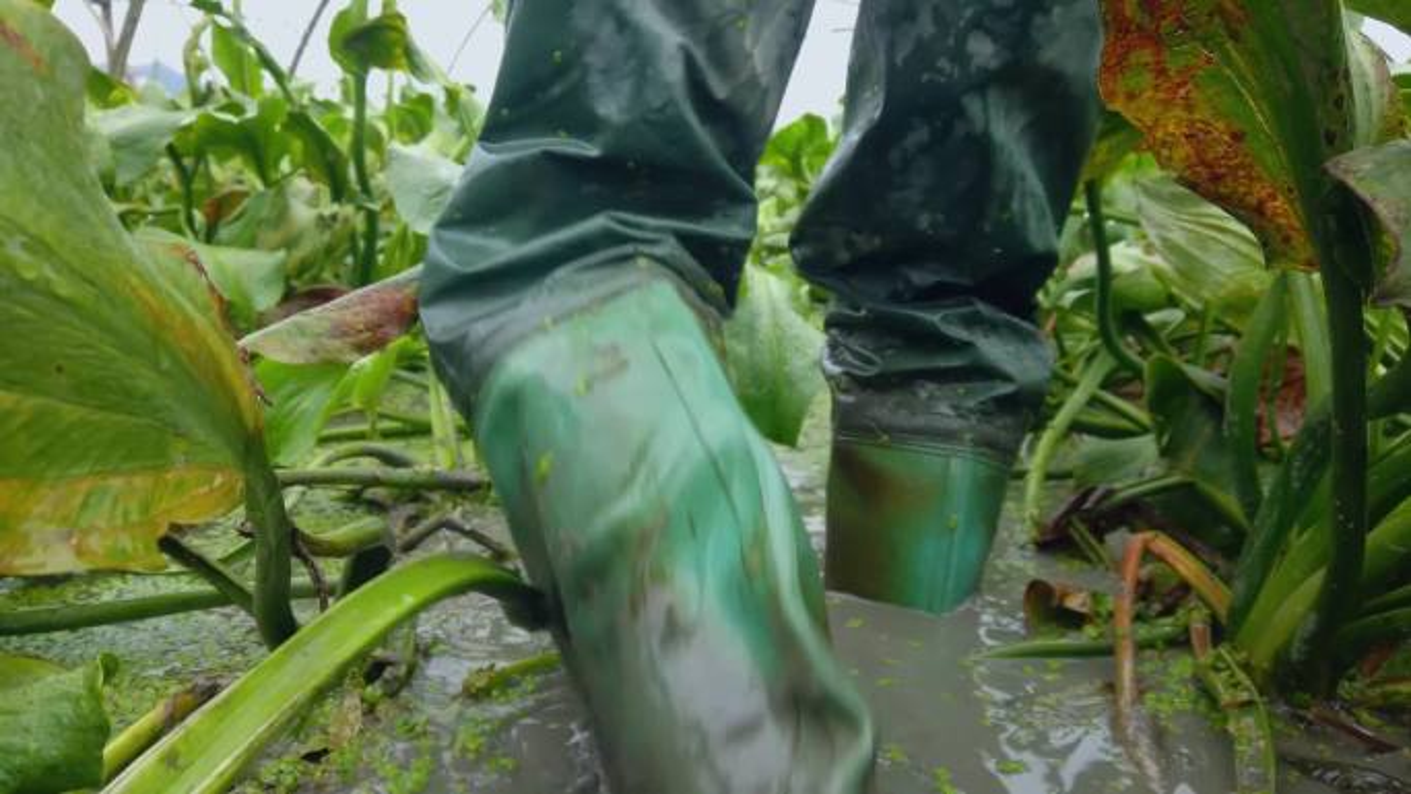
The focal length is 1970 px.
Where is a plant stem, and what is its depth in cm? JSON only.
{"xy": [1341, 471], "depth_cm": 140.9}
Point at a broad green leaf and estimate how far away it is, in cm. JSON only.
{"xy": [772, 355], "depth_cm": 179.2}
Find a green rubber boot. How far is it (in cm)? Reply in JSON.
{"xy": [910, 520], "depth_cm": 178.7}
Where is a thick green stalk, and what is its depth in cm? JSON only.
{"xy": [364, 184], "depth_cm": 233.8}
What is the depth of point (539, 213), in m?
1.46
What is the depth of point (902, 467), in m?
1.81
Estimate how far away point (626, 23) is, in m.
1.45
